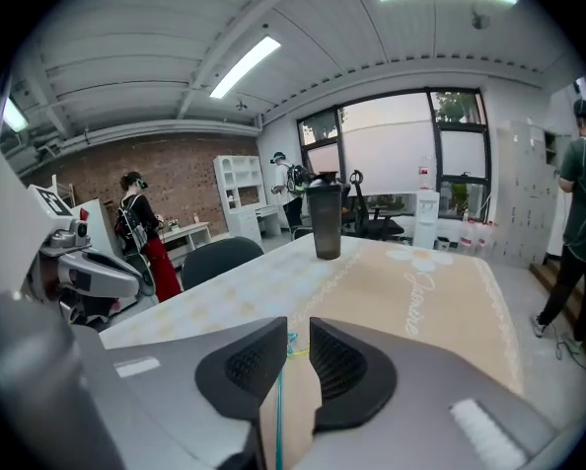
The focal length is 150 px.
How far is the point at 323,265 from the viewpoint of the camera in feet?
1.202

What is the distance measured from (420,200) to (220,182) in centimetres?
346.6

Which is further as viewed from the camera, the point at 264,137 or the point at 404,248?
the point at 264,137

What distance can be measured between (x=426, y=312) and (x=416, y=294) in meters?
0.044

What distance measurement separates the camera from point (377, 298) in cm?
22.3

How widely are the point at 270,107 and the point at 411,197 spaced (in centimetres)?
336.1

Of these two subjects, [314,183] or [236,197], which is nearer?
[314,183]

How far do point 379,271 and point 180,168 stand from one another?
3386 millimetres

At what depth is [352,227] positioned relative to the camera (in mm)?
2205

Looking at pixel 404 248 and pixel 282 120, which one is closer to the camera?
pixel 404 248

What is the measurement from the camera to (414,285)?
0.226 meters

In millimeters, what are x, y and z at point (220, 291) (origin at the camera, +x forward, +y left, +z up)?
(312, 167, -128)

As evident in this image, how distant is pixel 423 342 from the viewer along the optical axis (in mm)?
124

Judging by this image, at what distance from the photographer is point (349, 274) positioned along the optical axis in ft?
1.003

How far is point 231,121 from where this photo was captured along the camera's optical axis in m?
2.909

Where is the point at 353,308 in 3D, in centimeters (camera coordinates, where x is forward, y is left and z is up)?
(21.4, -9.7, -11.7)

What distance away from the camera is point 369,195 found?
2613mm
